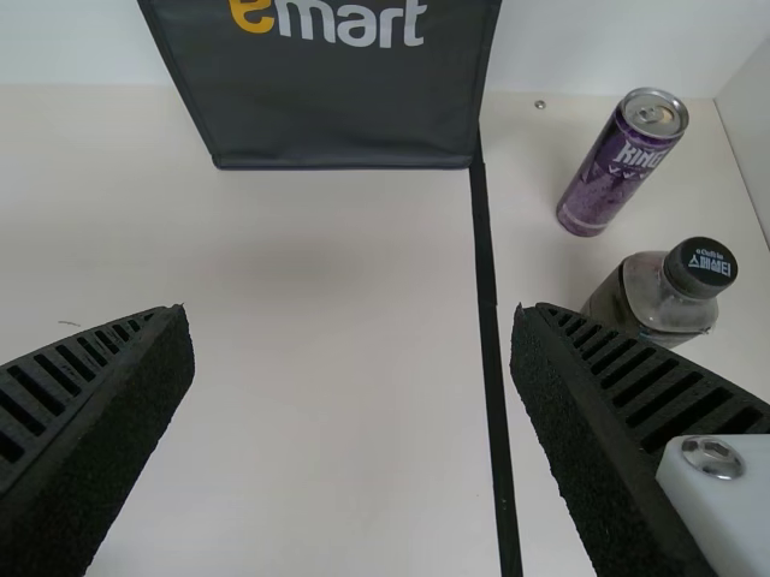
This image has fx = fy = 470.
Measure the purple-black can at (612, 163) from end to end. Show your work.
True size ≈ 15.3 cm
Edges: (563, 223), (671, 94)
Size in the image = sqrt((671 - 563)^2 + (223 - 94)^2) = 168 px
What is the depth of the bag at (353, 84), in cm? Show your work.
True size ≈ 28.3 cm
Edges: (176, 84), (483, 84)
Size in the image = 483 - 176 = 307 px
Distance = focal length * true size / size in the image = 470 * 28.3 / 307 = 43.3 cm
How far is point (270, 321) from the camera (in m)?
0.46
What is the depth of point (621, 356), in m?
0.09
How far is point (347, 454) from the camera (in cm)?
41.0
